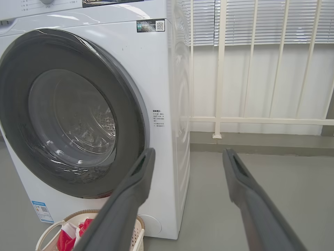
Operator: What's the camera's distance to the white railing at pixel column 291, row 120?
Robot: 124.9cm from the camera.
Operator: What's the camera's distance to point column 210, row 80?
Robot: 142.5cm from the camera.
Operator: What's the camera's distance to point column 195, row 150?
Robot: 134.9cm from the camera.
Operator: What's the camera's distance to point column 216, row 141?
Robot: 133.1cm from the camera.
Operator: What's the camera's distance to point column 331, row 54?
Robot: 111.3cm from the camera.
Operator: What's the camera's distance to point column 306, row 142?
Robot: 120.2cm from the camera.
